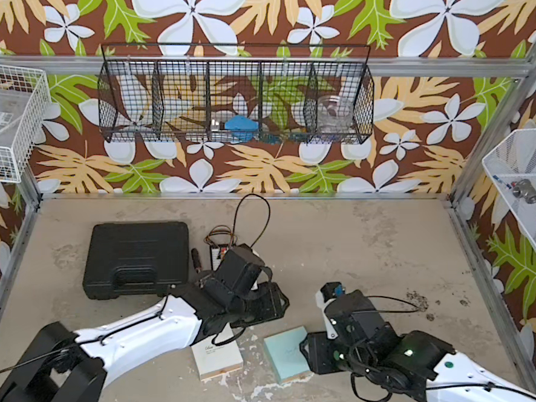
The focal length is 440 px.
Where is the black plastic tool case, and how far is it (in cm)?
(124, 257), 103.5 cm
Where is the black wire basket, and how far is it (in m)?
(167, 94), 1.007 m
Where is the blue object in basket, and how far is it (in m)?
(243, 127), 0.965 m
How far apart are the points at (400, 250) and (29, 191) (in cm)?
100.8
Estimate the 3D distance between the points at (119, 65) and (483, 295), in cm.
99.1
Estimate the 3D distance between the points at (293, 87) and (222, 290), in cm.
53.4
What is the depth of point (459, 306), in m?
1.020
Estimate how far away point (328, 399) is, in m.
0.883
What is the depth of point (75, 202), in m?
1.250
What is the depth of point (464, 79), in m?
0.996
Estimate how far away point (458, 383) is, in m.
0.524
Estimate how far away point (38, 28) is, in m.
0.897
